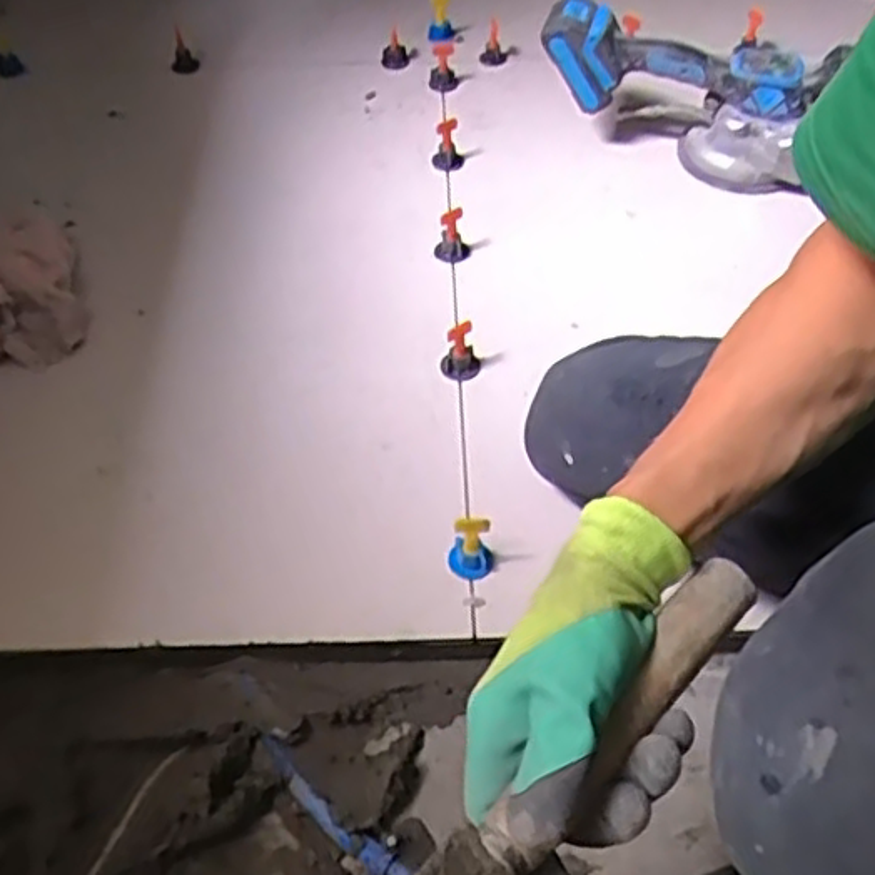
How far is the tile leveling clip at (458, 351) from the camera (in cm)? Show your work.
Endpoints: (460, 322), (460, 382)
True size ≈ 5.2 cm
Size in pixels = 382 − 322 = 60 px
Focal length ≈ 930 px
Distance from the camera = focal length × true size ÷ size in pixels = 930 × 5.2 ÷ 60 = 80.6 cm
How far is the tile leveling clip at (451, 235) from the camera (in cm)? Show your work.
Endpoints: (445, 211), (456, 263)
True size ≈ 5.1 cm
Size in pixels = √((456 − 445)² + (263 − 211)²) = 53 px
Distance from the camera = focal length × true size ÷ size in pixels = 930 × 5.1 ÷ 53 = 89.5 cm
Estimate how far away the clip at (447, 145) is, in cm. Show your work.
Endpoints: (443, 120), (452, 170)
True size ≈ 5.5 cm
Size in pixels = √((452 − 443)² + (170 − 120)²) = 51 px
Distance from the camera = focal length × true size ÷ size in pixels = 930 × 5.5 ÷ 51 = 100.3 cm
